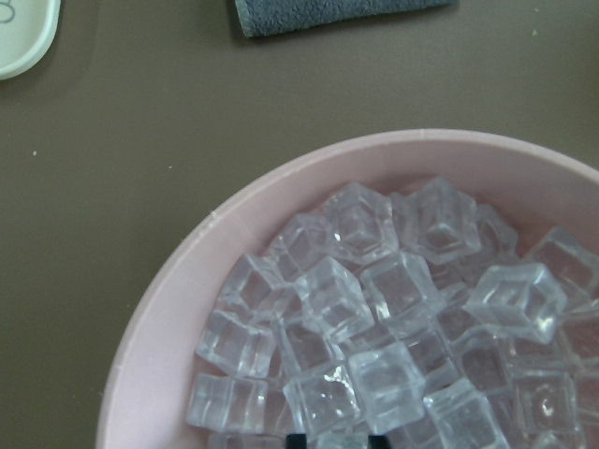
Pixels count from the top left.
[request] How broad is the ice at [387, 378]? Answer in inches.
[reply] 1.0in.
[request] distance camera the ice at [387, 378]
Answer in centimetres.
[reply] 16.4cm.
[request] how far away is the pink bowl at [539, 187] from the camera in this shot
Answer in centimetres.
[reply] 13.9cm.
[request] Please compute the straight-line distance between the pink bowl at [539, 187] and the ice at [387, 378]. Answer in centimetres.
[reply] 8.7cm.
